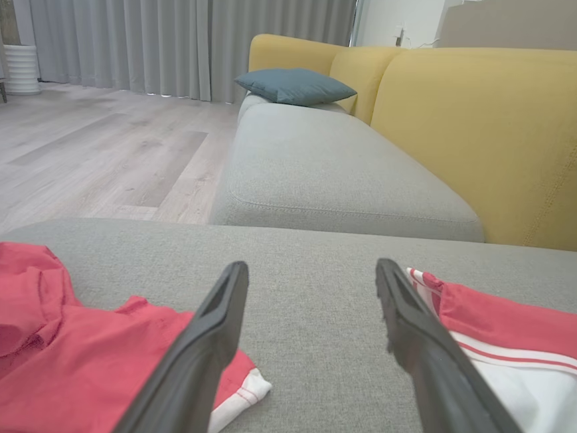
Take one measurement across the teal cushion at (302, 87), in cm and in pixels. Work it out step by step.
Physical size: about 55.6 cm
Endpoints: (242, 87), (349, 87)
Size in pixels = 349 - 242 = 107 px
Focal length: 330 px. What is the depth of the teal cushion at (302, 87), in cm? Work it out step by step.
Distance from the camera = focal length * physical size / size in pixels = 330 * 55.6 / 107 = 171.5 cm
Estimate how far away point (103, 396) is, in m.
0.18
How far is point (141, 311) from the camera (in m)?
0.24
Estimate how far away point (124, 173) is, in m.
1.44
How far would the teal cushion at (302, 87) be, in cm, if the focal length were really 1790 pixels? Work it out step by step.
Distance from the camera = focal length * physical size / size in pixels = 1790 * 55.6 / 107 = 930.1 cm
